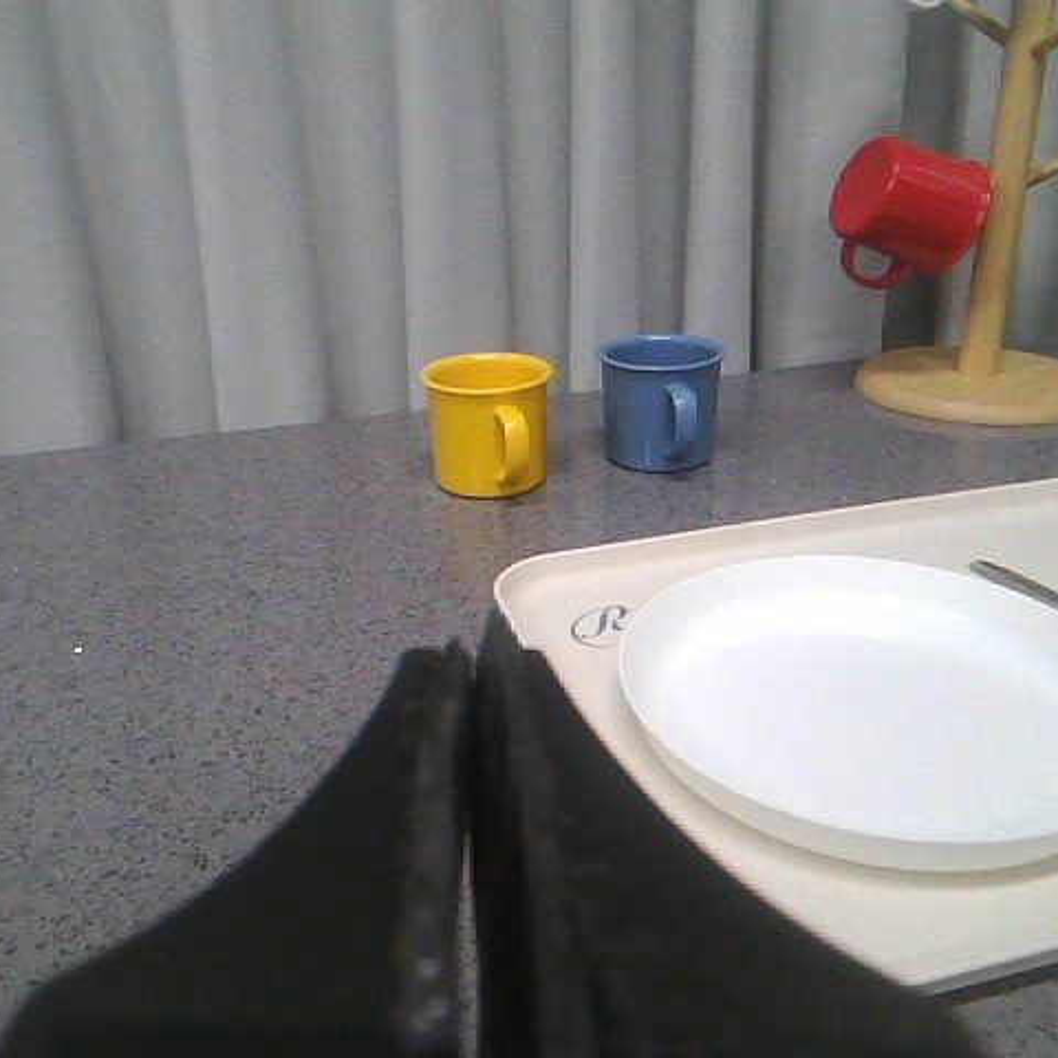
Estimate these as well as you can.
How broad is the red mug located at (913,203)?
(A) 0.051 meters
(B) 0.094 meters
B
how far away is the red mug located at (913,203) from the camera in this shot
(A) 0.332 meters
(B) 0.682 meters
B
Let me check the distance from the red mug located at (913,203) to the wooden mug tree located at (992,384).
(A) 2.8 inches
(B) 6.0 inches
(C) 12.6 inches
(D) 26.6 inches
B
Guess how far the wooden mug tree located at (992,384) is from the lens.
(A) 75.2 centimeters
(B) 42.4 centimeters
A
